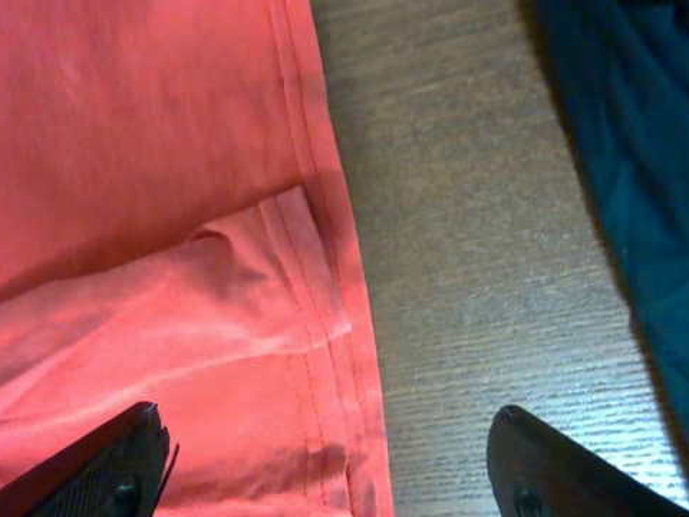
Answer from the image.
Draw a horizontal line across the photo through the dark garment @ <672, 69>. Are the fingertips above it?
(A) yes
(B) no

(B)

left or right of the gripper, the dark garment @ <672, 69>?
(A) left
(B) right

(B)

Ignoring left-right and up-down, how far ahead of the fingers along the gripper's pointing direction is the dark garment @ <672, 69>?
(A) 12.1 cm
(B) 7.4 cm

(B)

